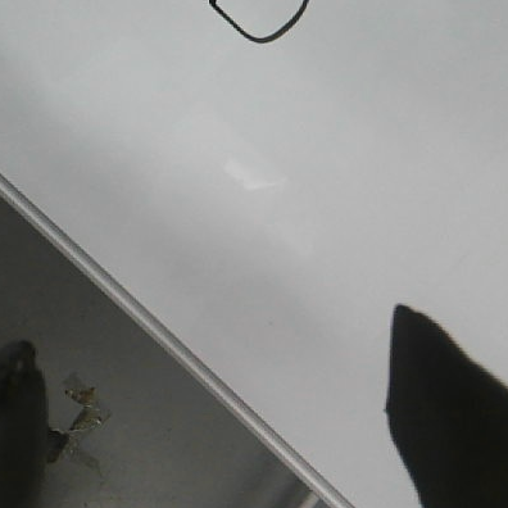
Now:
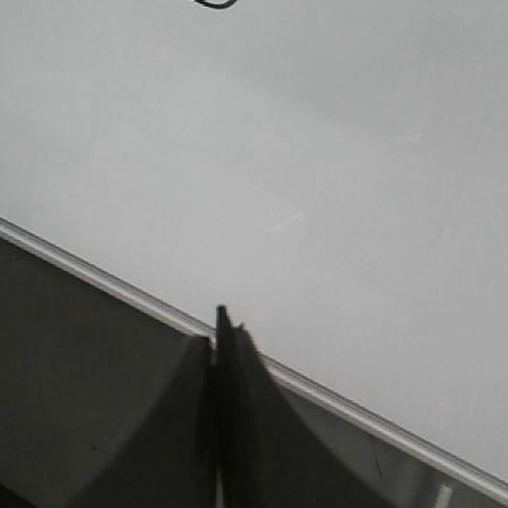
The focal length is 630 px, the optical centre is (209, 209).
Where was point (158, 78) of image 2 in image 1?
[172, 83]
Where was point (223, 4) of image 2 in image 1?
[261, 39]
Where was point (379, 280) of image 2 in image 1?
[329, 337]
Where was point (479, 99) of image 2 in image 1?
[479, 219]
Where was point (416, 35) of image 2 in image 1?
[440, 139]
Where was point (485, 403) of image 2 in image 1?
[389, 468]
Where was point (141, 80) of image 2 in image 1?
[155, 78]
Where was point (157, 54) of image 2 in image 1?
[177, 60]
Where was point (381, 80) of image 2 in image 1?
[392, 167]
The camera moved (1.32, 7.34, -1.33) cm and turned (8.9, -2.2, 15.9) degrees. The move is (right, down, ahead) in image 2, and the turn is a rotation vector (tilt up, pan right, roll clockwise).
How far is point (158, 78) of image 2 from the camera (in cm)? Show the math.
Same point in image 1: (172, 83)
Lens distortion: small
Corrected for the turn = (172, 83) rotated by (-8.9, 2.2, -15.9) degrees = (177, 193)
Shift in y = 193 - 78 = 115 px
Pixels from centre = 193 - 209 = -16 px
Depth = (focal length * move down - pixels from centre * move ahead) / shift = (630 * 7.34 - (-16) * (-1.33)) / 115 = (4624.2 - 21.28) / 115 = 4602.92 / 115 = 40.0 cm
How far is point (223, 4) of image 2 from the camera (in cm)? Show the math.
Same point in image 1: (261, 39)
Lens distortion: small
Corrected for the turn = (261, 39) rotated by (-8.9, 2.2, -15.9) degrees = (249, 128)
Shift in y = 128 - 4 = 124 px
Pixels from centre = 128 - 209 = -81 px
Depth = (focal length * move down - pixels from centre * move ahead) / shift = (630 * 7.34 - (-81) * (-1.33)) / 124 = (4624.2 - 107.73) / 124 = 4516.47 / 124 = 36.4 cm
